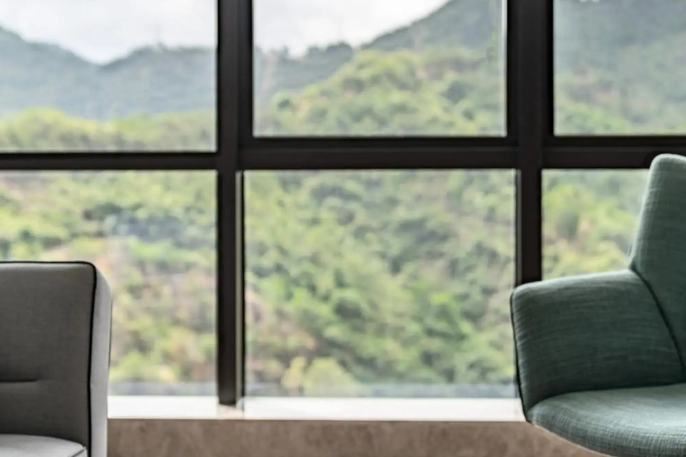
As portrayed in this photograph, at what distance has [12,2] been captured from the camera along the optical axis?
355 centimetres

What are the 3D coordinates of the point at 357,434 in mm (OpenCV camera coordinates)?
(49, 664, 3286)

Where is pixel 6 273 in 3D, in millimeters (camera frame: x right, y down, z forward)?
(-795, 106, 2445)

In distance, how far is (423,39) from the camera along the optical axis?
3395mm

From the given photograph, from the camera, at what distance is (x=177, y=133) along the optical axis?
3.50m

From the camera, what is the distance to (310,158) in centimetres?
342

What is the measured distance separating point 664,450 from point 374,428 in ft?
4.45

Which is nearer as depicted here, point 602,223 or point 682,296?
point 682,296

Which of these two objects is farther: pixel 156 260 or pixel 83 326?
pixel 156 260

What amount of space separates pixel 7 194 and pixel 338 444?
1434mm

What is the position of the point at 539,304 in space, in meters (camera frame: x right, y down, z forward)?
(0.48, 0.19, 2.47)

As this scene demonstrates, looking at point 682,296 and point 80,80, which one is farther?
point 80,80

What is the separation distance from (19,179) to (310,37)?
3.68 feet

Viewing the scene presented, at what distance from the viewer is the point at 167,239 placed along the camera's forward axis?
11.5ft

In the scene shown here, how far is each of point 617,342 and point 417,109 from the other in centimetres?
122

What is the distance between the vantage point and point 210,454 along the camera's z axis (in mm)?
3335

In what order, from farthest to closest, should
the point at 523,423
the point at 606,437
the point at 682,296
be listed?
the point at 523,423 > the point at 682,296 > the point at 606,437

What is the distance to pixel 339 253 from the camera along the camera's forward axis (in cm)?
344

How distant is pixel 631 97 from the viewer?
10.9 feet

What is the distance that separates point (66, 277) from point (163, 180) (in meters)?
1.11

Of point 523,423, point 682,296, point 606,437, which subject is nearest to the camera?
point 606,437

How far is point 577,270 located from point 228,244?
3.87ft

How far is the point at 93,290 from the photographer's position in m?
2.40
